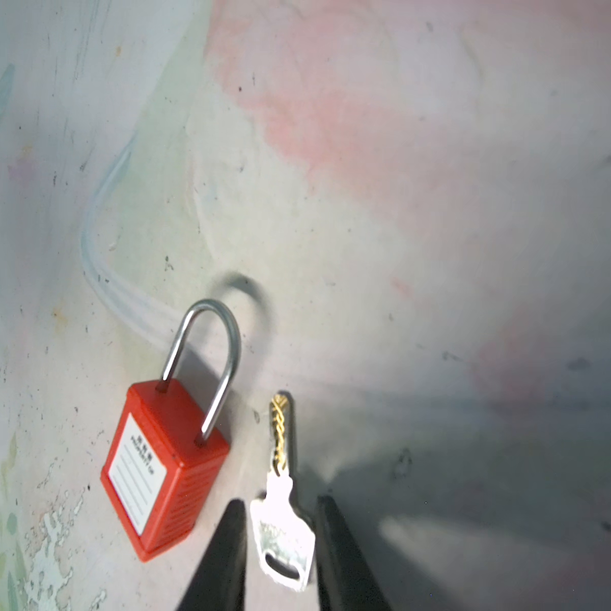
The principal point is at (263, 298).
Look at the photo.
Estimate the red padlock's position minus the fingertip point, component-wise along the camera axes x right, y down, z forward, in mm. (-34, -10, 16)
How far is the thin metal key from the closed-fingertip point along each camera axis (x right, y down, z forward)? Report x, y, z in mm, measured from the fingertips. (3, 9, 8)
